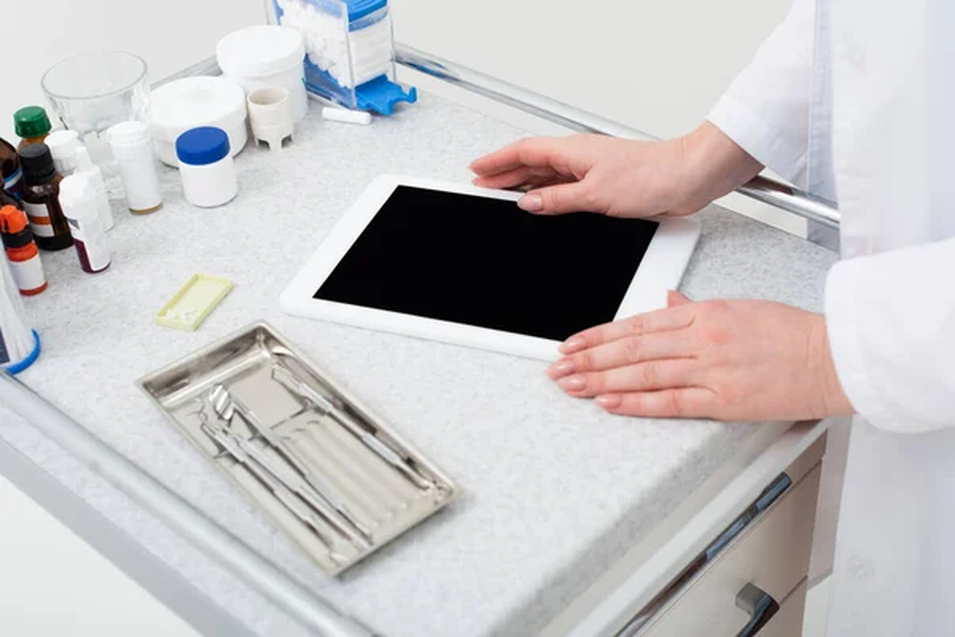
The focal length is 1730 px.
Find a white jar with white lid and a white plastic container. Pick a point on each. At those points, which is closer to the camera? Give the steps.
White jar with white lid: at (268, 62), depth ≈ 140.8 cm
White plastic container: at (85, 223), depth ≈ 125.0 cm
Compare the depths: 125.0 < 140.8
Answer: white plastic container
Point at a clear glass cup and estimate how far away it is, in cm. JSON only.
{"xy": [99, 101], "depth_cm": 135.8}
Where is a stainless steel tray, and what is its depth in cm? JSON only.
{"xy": [304, 441], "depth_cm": 114.3}
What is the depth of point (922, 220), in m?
1.144
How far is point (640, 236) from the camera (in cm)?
129.5
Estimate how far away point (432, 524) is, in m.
1.090
